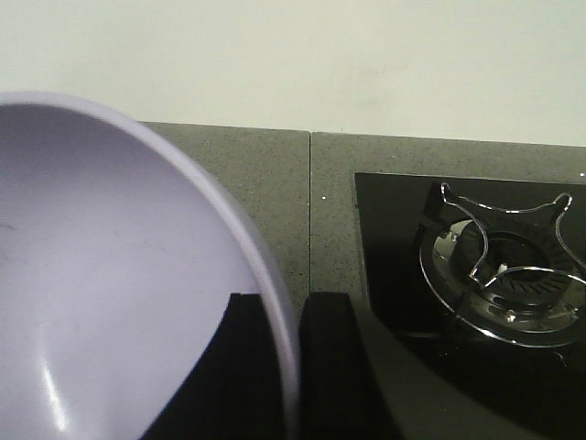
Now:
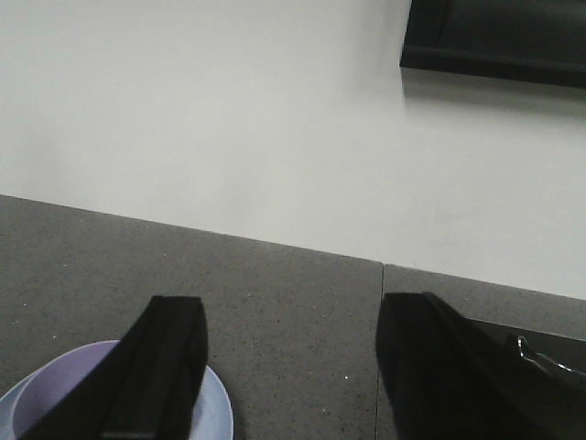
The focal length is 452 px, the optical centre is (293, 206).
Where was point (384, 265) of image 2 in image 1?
[310, 134]
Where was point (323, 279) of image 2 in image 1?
[249, 155]
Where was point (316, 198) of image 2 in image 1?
[230, 68]
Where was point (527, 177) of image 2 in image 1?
[449, 18]
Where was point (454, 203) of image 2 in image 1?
[376, 57]
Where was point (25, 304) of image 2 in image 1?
out of view
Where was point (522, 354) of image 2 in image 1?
[444, 199]
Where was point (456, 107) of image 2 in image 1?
out of view
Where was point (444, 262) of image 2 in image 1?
[370, 123]
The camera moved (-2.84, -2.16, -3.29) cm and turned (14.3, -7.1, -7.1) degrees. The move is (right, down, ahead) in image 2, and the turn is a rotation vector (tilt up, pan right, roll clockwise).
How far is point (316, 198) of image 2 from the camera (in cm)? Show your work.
Match in image 1: (230, 68)
Lens distortion: small
Corrected for the turn = (230, 68) rotated by (-14.3, 7.1, 7.1) degrees = (298, 182)
Shift in x = 298 − 316 = -18 px
Pixels from centre = 298 − 293 = 5 px
Depth = (focal length × move right − pixels from centre × move ahead) / shift = (452 × (-2.84) − 5 × (-3.29)) / (-18) = (-1283.68 − (-16.45)) / (-18) = -1267.23 / (-18) = 70.4 cm
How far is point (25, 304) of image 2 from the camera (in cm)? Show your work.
Match in image 1: out of view, so can't triangulate
Depth by eye ≈ 57.8 cm
